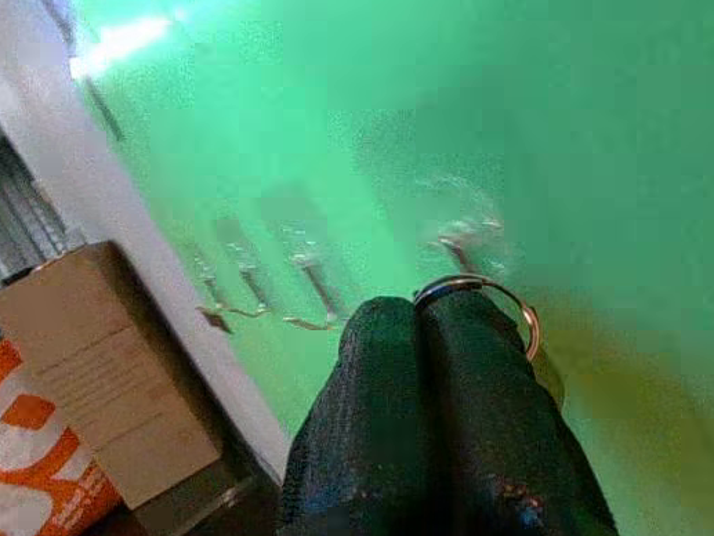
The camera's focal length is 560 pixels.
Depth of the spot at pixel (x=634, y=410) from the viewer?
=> Looks like 9.7 cm.
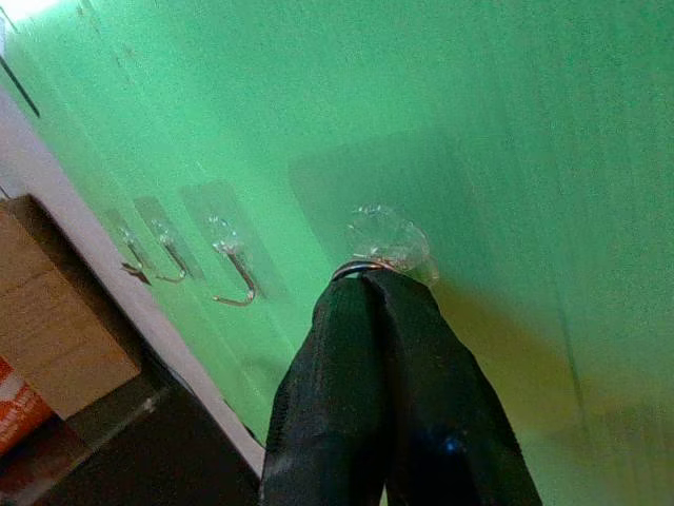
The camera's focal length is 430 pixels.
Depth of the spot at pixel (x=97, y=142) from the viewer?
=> Looks like 24.0 cm.
